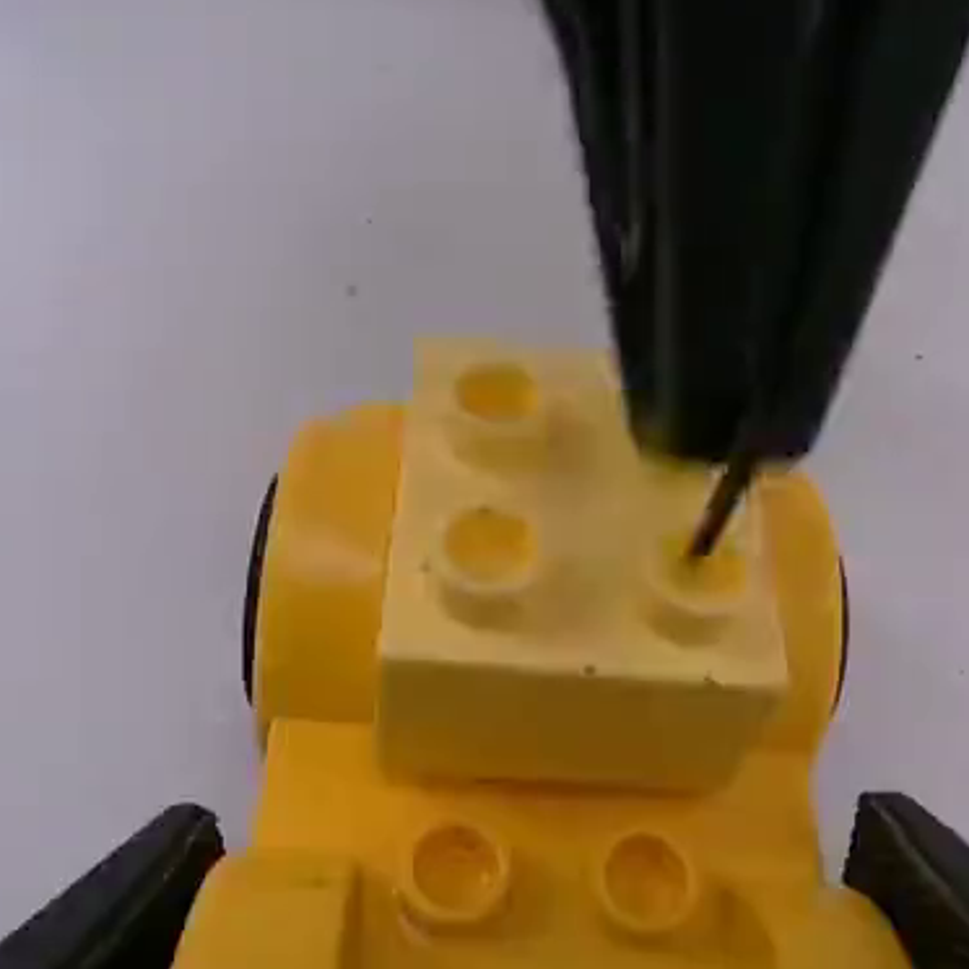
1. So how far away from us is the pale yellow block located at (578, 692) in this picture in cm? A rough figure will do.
I'd say 8 cm.
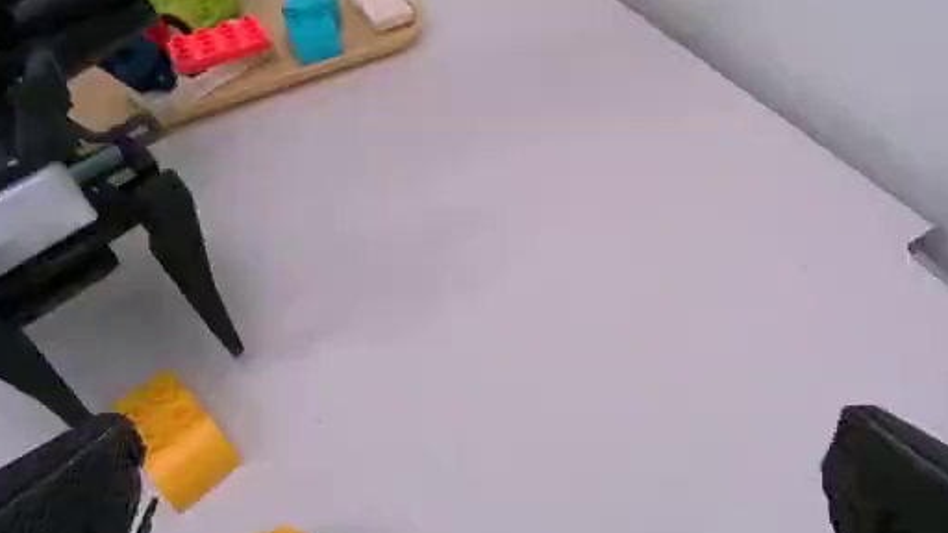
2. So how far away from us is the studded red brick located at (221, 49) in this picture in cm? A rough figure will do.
I'd say 49 cm.
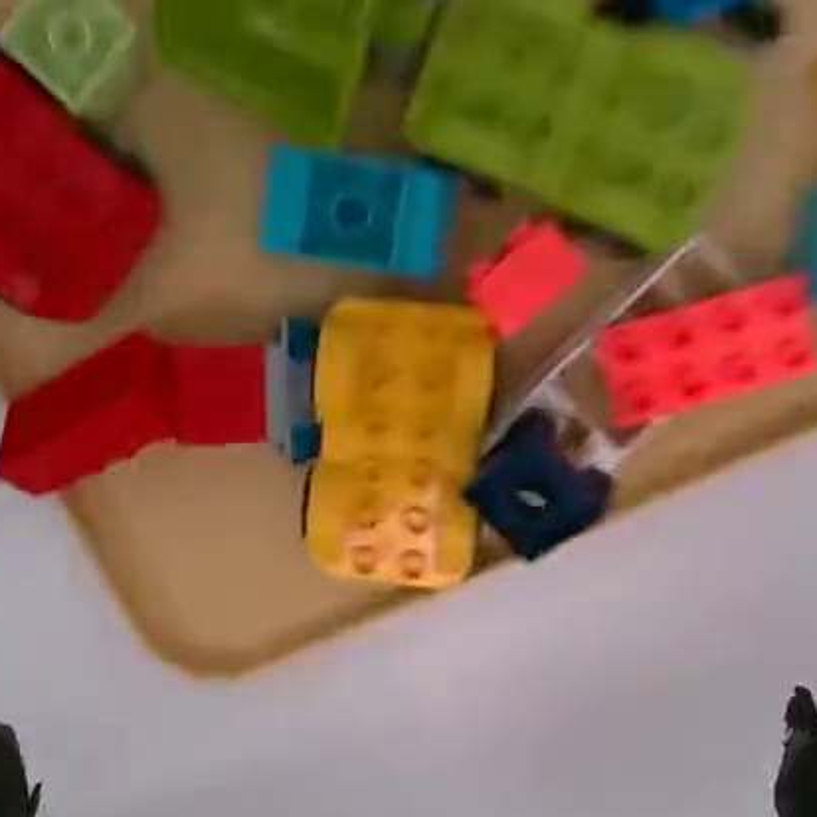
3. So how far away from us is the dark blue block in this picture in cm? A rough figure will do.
I'd say 24 cm.
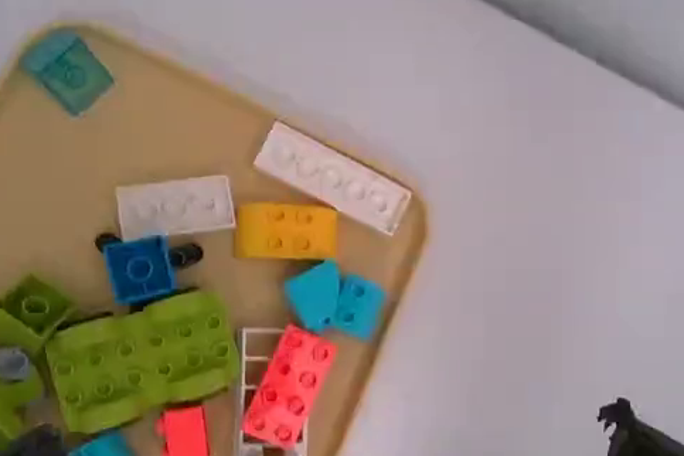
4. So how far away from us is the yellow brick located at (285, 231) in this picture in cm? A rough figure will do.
I'd say 33 cm.
